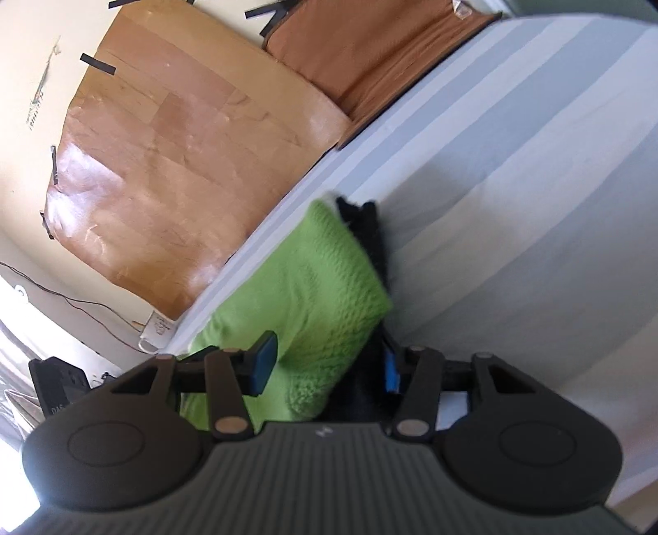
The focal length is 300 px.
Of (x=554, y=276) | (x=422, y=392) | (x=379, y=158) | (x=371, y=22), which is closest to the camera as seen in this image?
(x=422, y=392)

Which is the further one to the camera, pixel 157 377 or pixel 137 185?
pixel 137 185

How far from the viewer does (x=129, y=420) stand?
51 mm

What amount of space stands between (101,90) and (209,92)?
0.887ft

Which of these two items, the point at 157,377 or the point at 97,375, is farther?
the point at 97,375

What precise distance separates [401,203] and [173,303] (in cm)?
78.6

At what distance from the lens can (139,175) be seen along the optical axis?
579 millimetres

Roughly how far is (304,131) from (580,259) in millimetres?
525

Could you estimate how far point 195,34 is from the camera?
0.408 meters

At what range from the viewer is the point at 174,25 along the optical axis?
38.8 centimetres

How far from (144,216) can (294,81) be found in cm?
47.0

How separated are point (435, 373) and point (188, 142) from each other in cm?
63.0

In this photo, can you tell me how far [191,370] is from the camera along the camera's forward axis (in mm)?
84

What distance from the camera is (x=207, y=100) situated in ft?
1.628

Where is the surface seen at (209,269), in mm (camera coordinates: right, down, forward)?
(-288, 9, 744)

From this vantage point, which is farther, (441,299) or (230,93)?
(230,93)

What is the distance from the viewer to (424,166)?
0.234 meters

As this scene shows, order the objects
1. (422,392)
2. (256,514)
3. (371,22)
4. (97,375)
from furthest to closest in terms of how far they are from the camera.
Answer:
(97,375), (371,22), (422,392), (256,514)

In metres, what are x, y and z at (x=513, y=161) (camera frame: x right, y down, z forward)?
(0.127, -0.069, 0.163)

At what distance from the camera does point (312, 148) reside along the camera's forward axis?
0.556 metres

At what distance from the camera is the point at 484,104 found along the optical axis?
0.215 metres

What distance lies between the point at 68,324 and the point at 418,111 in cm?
107.9

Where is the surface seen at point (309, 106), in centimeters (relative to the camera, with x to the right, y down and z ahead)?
(-2.1, -29.3, 50.3)
